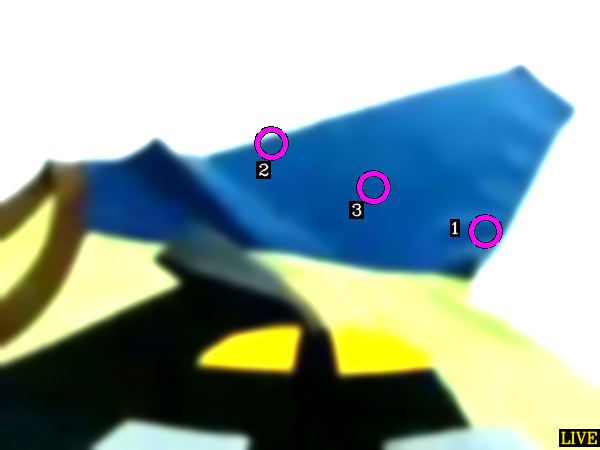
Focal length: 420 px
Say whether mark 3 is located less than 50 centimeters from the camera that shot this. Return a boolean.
true
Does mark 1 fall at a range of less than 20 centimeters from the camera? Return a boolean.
false
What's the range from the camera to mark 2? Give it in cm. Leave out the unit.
24.8
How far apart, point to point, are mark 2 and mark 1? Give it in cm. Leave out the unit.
13.8
